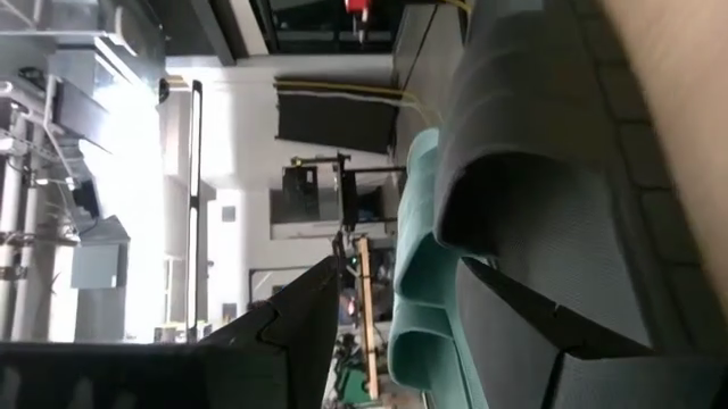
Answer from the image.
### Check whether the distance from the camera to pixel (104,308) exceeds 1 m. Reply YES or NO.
YES

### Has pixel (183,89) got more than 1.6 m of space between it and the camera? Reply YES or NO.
YES

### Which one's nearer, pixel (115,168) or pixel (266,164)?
pixel (115,168)

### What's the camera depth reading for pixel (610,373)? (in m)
0.05 m

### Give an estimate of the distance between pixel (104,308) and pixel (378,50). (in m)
4.44 m

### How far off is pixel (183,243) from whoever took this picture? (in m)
3.70 m

